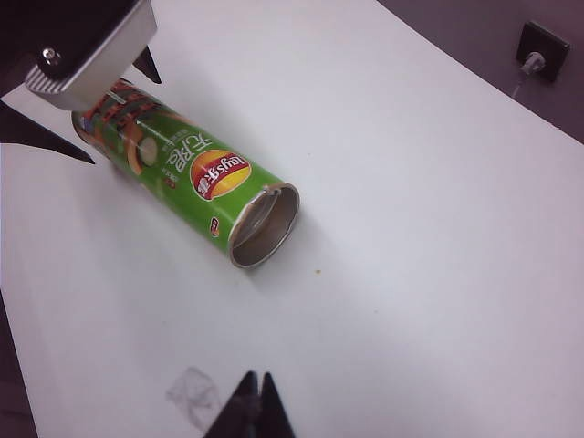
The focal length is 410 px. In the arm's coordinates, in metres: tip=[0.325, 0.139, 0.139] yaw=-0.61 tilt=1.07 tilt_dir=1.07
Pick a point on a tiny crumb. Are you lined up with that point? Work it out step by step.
Tiny crumb: pixel (375, 312)
Going straight down, the gripper lands at: (343, 426)
Offset right in the picture: about 0.025 m
Offset up in the picture: about 0.072 m
Picture right, in the arm's axes = (cos(yaw), sin(yaw)) = (cos(-0.61), sin(-0.61)) = (0.820, -0.573)
Picture up, in the arm's axes = (-sin(yaw), cos(yaw)) = (0.573, 0.820)
Move = offset right * picture right + offset up * picture up = 0.025 * (0.820, -0.573) + 0.072 * (0.573, 0.820) = (0.062, 0.045) m
Goal = tip + move = (0.325, 0.139) + (0.062, 0.045) = (0.387, 0.184) m
Length of the move = sqrt(0.062^2 + 0.045^2) = 0.077 m
Lined up (within 0.02 m)? 0.077 >= 0.02, so no
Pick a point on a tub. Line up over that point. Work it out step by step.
Tub: pixel (196, 174)
Going straight down, the gripper lands at: (343, 426)
Offset right in the picture: about -0.090 m
Offset up in the picture: about 0.151 m
Picture right, in the arm's axes = (cos(yaw), sin(yaw)) = (cos(-0.61), sin(-0.61)) = (0.820, -0.573)
Picture up, in the arm's axes = (-sin(yaw), cos(yaw)) = (0.573, 0.820)
Move = offset right * picture right + offset up * picture up = -0.090 * (0.820, -0.573) + 0.151 * (0.573, 0.820) = (0.013, 0.175) m
Goal = tip + move = (0.325, 0.139) + (0.013, 0.175) = (0.338, 0.314) m
Length of the move = sqrt(0.013^2 + 0.175^2) = 0.175 m
Already lined up (within 0.02 m)? 0.175 >= 0.02, so no
